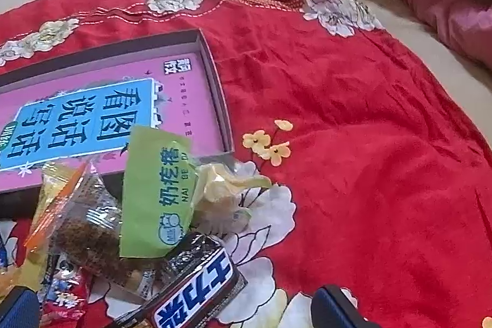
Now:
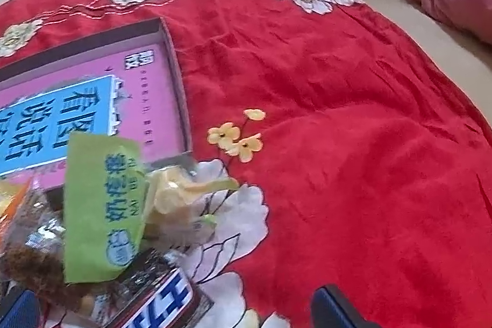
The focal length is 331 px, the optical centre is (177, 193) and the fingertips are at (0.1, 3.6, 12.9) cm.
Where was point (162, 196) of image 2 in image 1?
[212, 186]
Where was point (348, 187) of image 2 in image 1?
[364, 194]
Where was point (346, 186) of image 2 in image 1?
[361, 192]
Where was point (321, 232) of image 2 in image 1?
[340, 229]
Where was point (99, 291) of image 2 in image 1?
[146, 267]
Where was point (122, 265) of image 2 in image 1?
[171, 244]
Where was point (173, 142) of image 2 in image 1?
[213, 143]
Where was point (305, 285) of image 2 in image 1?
[325, 272]
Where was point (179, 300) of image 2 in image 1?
[222, 275]
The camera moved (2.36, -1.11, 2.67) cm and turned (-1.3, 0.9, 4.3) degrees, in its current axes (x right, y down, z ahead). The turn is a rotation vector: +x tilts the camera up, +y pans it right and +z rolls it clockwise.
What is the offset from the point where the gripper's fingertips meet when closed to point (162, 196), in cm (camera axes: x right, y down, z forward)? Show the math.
Match in image 1: (212, 186)
Lens distortion: small
With the camera's turn undone = (212, 186) rotated by (1.3, -0.9, -4.3) degrees = (206, 176)
Disparity in x = 206 - 162 = 44 px
Pixels from centre = 206 - 177 = 29 px
Depth = (focal length × move right - pixels from centre × move ahead) / disparity = (331 × 2.36 - 29 × 2.67) / 44 = (781.16 - 77.43) / 44 = 703.73 / 44 = 16.0 cm
Right of the camera = (x - centre x) × depth / focal length = (162 - 177) × 16.0 / 331 = -0.7 cm
Down from the camera = (y - centre y) × depth / focal length = (196 - 193) × 16.0 / 331 = 0.1 cm
Offset = (right, down, depth) - fingertips = (-0.7, 0.1, 16.0) - (0.1, 3.6, 12.9) = (-0.8, -3.5, 3.1) cm
Between the fingers? no
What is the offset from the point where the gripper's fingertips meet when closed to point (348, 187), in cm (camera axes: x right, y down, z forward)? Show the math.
Match in image 1: (364, 194)
Lens distortion: too large to triangulate
Depth by eye ≈ 18.1 cm
Right of the camera ≈ 10.3 cm
Down from the camera ≈ -0.3 cm
Offset = (right, down, depth) - fingertips = (10.3, -0.3, 18.1) - (0.1, 3.6, 12.9) = (10.2, -3.9, 5.2) cm
Between the fingers? no
